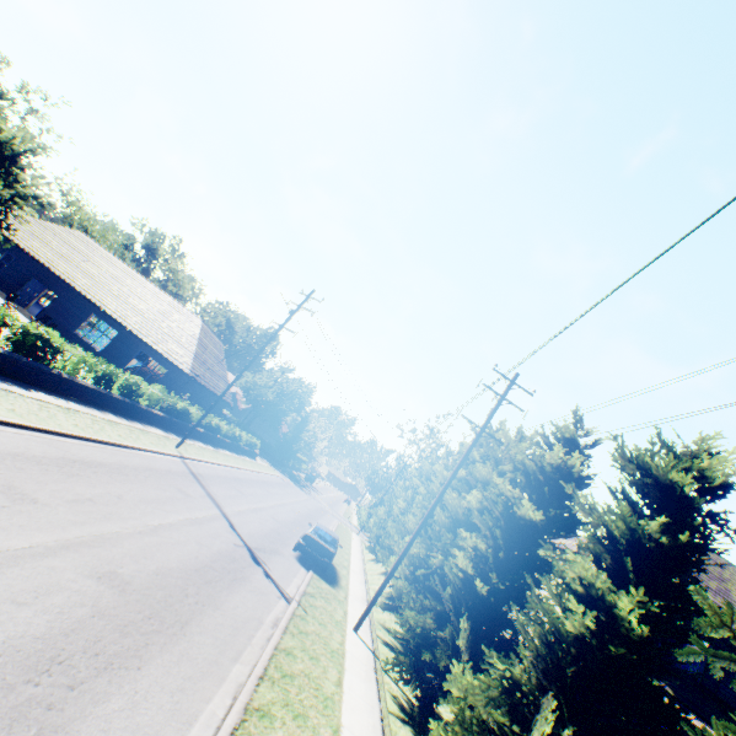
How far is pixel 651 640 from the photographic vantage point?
6476mm

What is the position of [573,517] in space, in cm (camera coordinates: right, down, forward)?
(659, 484, 1241)

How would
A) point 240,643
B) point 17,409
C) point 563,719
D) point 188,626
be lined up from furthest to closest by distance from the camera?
1. point 17,409
2. point 240,643
3. point 188,626
4. point 563,719

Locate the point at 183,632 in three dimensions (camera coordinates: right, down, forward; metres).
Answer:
(-3.51, 5.05, 7.50)

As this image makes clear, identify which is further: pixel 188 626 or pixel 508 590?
pixel 508 590

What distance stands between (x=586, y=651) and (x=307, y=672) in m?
6.06

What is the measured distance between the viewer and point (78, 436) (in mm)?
13039

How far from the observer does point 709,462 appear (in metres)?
7.25

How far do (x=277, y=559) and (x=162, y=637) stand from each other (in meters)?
9.40

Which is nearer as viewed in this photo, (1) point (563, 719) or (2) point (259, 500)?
(1) point (563, 719)

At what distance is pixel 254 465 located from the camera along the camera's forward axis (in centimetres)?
3968

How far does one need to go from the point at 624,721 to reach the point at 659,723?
19.3 inches

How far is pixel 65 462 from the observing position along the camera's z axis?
35.4ft

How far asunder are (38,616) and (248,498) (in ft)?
59.6

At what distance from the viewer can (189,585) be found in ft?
30.3

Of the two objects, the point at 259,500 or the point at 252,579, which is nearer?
the point at 252,579

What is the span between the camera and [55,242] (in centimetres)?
3446

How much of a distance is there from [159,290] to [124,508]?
30.6m

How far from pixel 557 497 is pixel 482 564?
3.34 metres

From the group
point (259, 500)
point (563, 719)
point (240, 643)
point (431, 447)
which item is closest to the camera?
point (563, 719)

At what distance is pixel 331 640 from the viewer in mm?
11666

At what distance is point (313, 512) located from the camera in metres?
38.0

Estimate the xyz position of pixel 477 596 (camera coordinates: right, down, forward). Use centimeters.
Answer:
(320, 669, 1132)
